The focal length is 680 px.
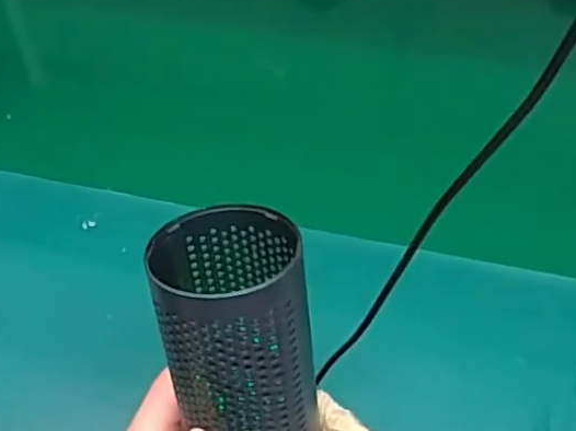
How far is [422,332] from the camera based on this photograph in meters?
0.412

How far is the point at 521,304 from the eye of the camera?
1.419 ft

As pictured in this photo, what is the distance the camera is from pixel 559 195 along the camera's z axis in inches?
28.14

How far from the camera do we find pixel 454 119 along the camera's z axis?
2.316ft

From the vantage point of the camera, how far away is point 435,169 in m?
0.725

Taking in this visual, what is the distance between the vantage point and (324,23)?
2.154 feet
